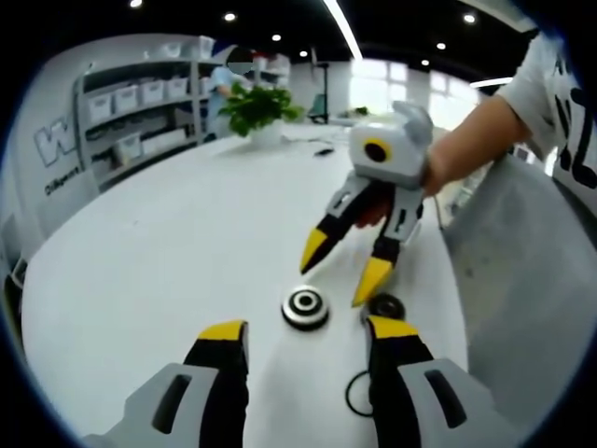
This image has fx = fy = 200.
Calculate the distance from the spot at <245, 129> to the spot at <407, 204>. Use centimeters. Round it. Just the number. 74
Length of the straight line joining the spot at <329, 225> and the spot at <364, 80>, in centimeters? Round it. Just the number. 495
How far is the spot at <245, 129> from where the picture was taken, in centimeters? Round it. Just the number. 71
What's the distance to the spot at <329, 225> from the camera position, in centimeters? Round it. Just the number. 20
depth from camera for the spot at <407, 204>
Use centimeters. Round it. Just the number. 17
